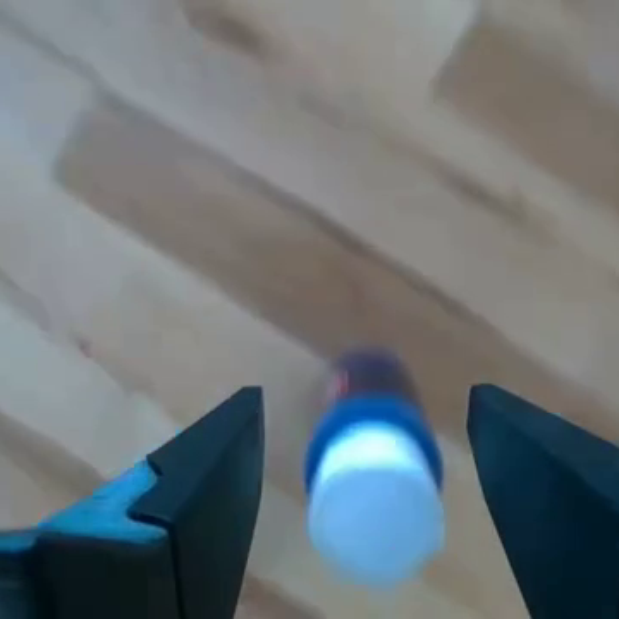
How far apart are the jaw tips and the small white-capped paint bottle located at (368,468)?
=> about 0.013m
